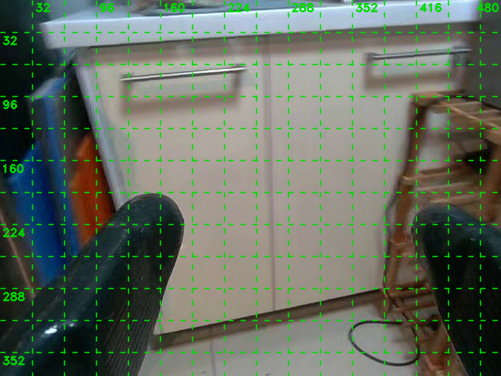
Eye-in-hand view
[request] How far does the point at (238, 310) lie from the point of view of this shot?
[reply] ~35.6 inches
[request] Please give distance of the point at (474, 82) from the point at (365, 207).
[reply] ~12.9 inches
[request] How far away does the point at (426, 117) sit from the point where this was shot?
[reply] ~27.5 inches
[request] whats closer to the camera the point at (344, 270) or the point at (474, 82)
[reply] The point at (474, 82)
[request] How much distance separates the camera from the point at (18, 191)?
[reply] ~18.1 inches
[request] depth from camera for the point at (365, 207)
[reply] ~32.2 inches
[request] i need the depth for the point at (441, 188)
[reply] ~28.4 inches
